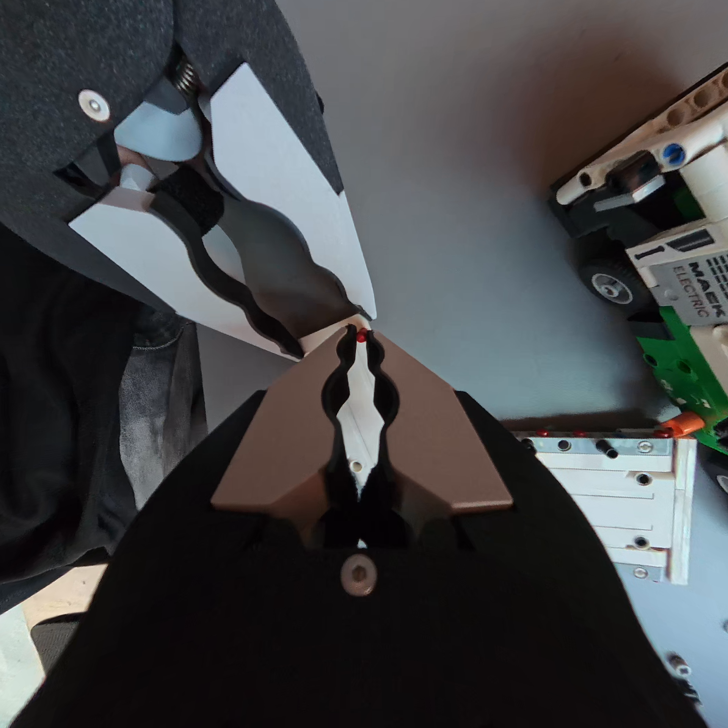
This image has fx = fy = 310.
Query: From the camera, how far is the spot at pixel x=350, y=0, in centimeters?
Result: Approximately 14.0 cm.
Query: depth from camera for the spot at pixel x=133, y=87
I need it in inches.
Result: Around 2.9 in.
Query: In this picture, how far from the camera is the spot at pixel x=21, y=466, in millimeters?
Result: I'd say 251 mm.
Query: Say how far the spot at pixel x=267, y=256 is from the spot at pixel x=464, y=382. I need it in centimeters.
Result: 12.6 cm
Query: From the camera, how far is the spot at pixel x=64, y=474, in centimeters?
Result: Its depth is about 27.3 cm.
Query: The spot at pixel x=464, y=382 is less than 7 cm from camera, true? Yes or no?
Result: No
